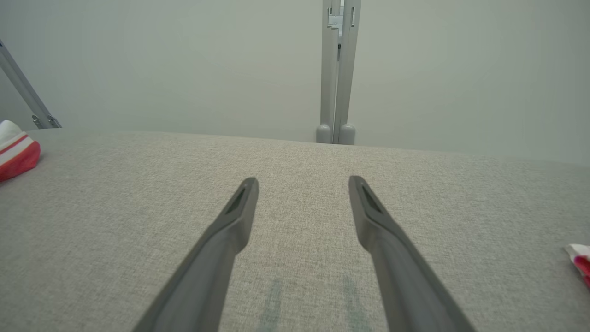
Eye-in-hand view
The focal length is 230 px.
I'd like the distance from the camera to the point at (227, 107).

Approximately 628 mm.

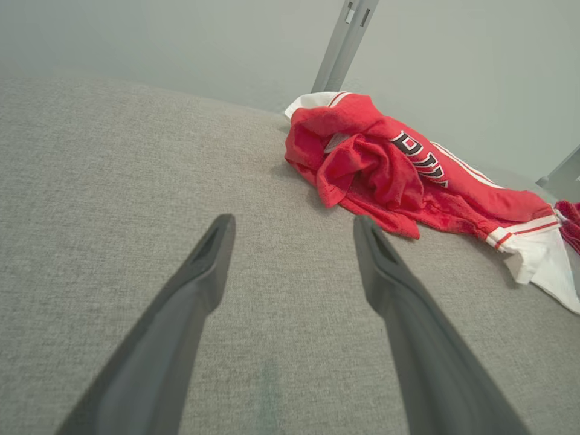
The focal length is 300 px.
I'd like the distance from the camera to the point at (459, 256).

Approximately 272 mm.

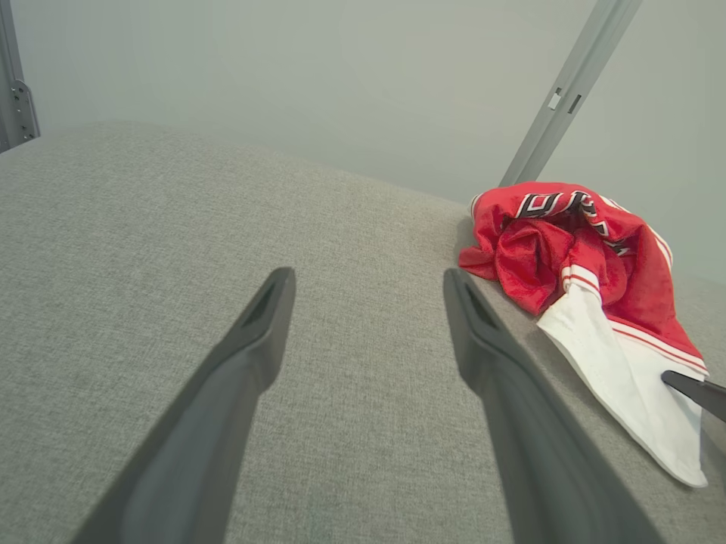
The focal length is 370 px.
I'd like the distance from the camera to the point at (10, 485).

Approximately 137 mm.

